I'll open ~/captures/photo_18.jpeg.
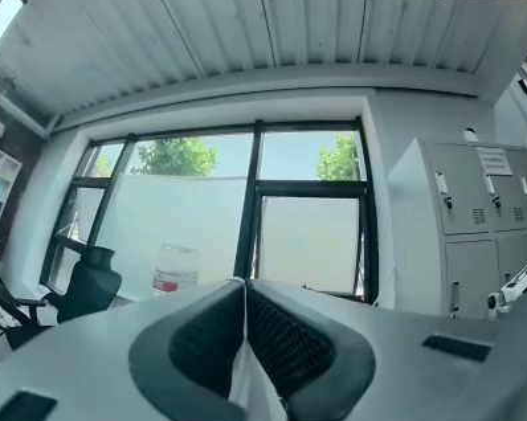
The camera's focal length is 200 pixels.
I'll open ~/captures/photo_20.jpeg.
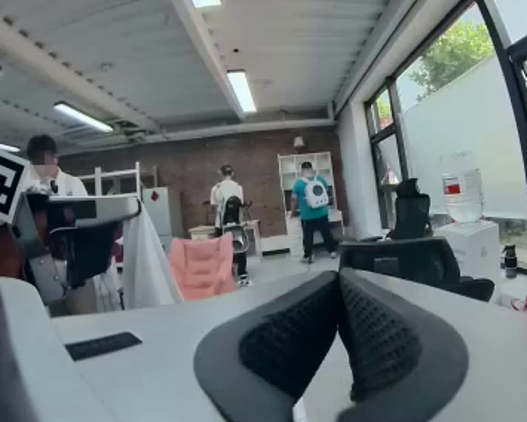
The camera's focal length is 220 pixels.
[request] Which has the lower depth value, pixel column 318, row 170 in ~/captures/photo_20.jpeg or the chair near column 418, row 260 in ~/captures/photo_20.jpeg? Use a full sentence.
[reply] The nearer to the camera, of pixel column 318, row 170 in ~/captures/photo_20.jpeg and the chair near column 418, row 260 in ~/captures/photo_20.jpeg, is the chair near column 418, row 260 in ~/captures/photo_20.jpeg.
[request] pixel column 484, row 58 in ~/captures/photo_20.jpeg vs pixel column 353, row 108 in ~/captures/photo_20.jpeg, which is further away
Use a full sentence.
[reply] Checking pixel column 484, row 58 in ~/captures/photo_20.jpeg against pixel column 353, row 108 in ~/captures/photo_20.jpeg, the farther from the camera turns out to be pixel column 353, row 108 in ~/captures/photo_20.jpeg.
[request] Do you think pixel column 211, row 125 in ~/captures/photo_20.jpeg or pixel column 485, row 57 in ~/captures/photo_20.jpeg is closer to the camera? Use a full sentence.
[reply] In the comparison between pixel column 211, row 125 in ~/captures/photo_20.jpeg and pixel column 485, row 57 in ~/captures/photo_20.jpeg, the closer to the camera is pixel column 485, row 57 in ~/captures/photo_20.jpeg.
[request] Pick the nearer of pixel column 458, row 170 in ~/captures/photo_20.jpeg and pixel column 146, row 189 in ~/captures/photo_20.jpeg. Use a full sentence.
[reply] Weighing pixel column 458, row 170 in ~/captures/photo_20.jpeg against pixel column 146, row 189 in ~/captures/photo_20.jpeg for camera distance, the nearer is pixel column 458, row 170 in ~/captures/photo_20.jpeg.
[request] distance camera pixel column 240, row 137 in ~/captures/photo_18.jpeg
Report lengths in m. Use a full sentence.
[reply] Pixel column 240, row 137 in ~/captures/photo_18.jpeg lies at roughly 2.07m from the camera.
